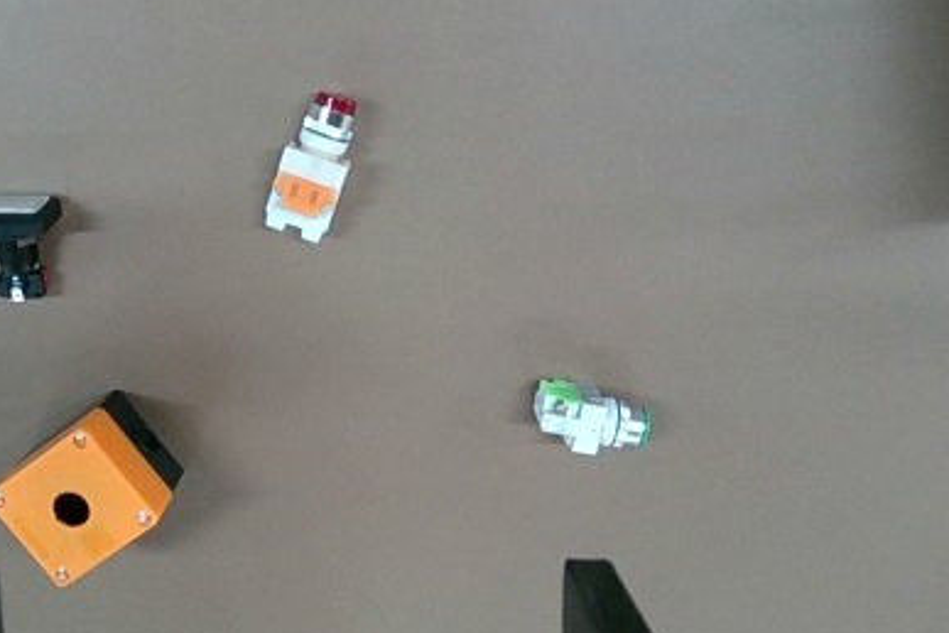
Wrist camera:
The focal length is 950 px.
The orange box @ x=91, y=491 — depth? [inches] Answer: 21.2 inches.
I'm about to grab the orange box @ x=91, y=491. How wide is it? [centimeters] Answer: 9.3 centimeters.
